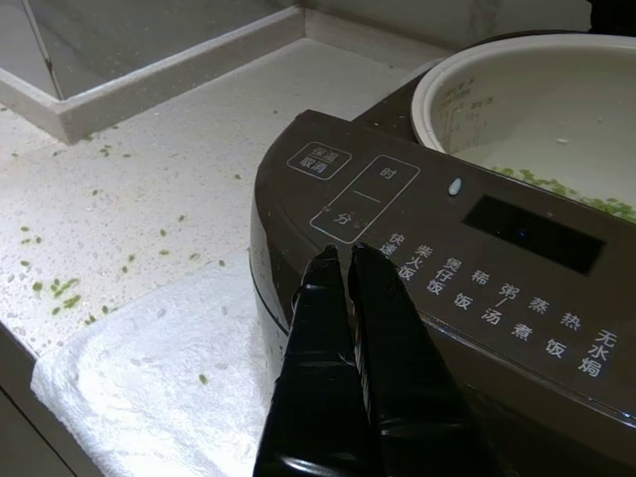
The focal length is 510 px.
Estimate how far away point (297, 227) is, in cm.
17.9
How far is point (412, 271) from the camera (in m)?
0.161
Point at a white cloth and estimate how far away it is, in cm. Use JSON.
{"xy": [165, 428], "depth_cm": 33.1}
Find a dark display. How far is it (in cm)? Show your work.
Location: (503, 220)
Edge pixels: (474, 207), (596, 259)
Span in the image = √((596 − 474)² + (259 − 207)²) = 133 px
True span ≈ 4.2 cm
Distance from the camera = focal length × true span ÷ span in the image = 510 × 4.2 ÷ 133 = 16.1 cm
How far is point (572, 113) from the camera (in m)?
0.370
